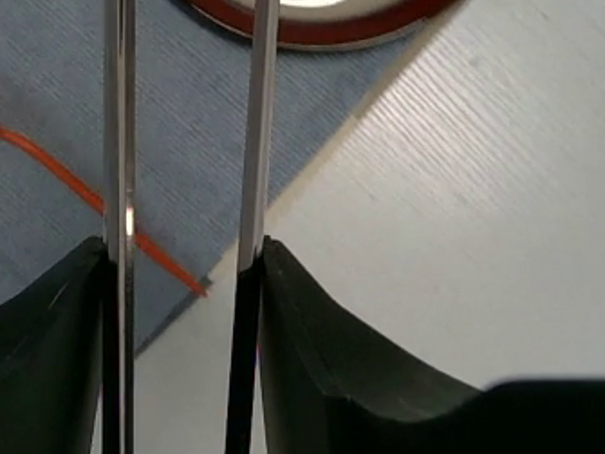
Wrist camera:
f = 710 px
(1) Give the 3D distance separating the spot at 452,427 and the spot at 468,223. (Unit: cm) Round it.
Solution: 34
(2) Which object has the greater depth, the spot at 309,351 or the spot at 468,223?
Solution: spot at 468,223
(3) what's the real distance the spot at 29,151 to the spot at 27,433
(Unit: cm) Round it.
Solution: 29
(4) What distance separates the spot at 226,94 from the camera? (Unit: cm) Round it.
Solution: 35
